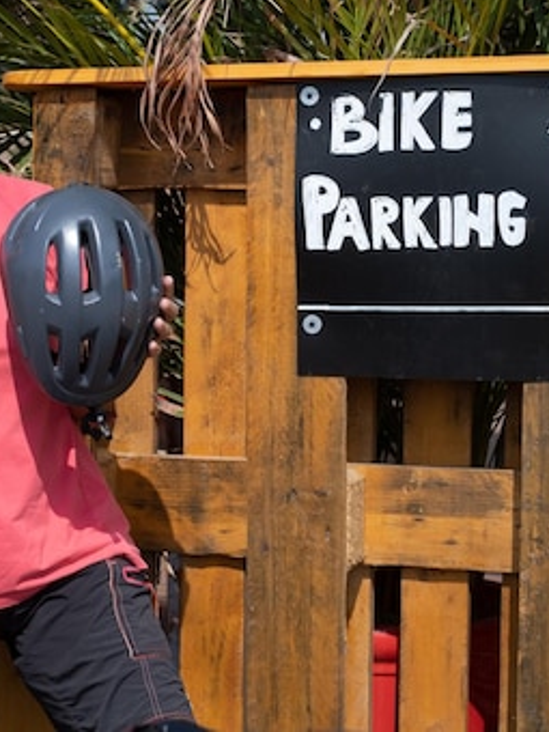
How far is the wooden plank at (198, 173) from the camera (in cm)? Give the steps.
Endpoints: (120, 136), (246, 136)
Real size ≈ 24.1 cm
Size in pixels = 246 − 120 = 126 px
Focal length ≈ 2030 px
Distance from the camera = focal length × real size ÷ size in pixels = 2030 × 24.1 ÷ 126 = 388.3 cm
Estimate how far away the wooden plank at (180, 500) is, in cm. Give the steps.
Endpoints: (117, 500), (249, 500)
Real size ≈ 25.1 cm
Size in pixels = 249 − 117 = 132 px
Distance from the camera = focal length × real size ÷ size in pixels = 2030 × 25.1 ÷ 132 = 386.0 cm
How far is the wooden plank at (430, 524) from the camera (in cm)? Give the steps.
Endpoints: (346, 513), (515, 520)
Real size ≈ 31.3 cm
Size in pixels = √((515 − 346)² + (520 − 513)²) = 169 px
Distance from the camera = focal length × real size ÷ size in pixels = 2030 × 31.3 ÷ 169 = 376.0 cm
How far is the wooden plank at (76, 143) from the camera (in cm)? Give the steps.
Endpoints: (74, 88), (74, 182)
Real size ≈ 18.2 cm
Size in pixels = 182 − 88 = 94 px
Distance from the camera = focal length × real size ÷ size in pixels = 2030 × 18.2 ÷ 94 = 393.0 cm
